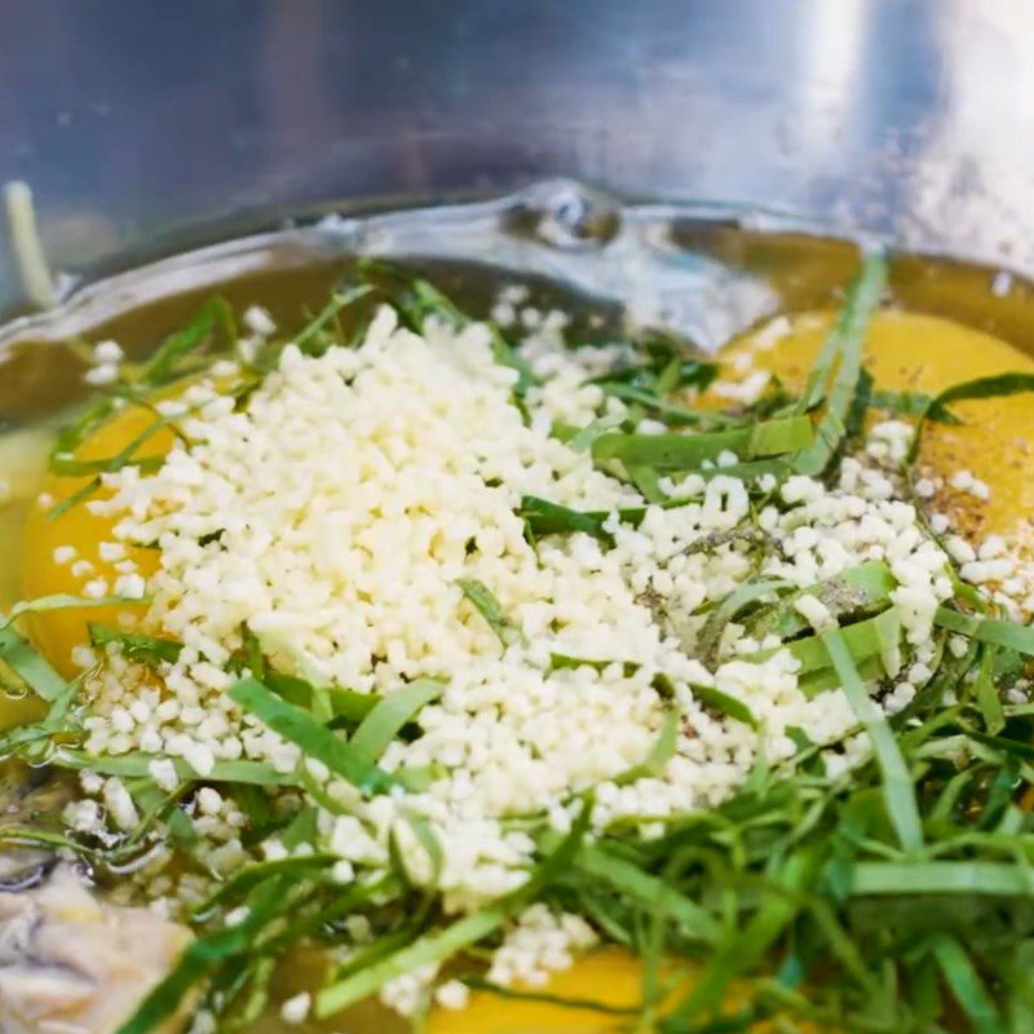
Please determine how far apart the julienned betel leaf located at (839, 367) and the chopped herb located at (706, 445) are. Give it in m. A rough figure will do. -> 0.02
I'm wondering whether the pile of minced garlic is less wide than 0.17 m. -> Yes.
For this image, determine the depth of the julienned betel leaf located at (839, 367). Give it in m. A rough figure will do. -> 0.26
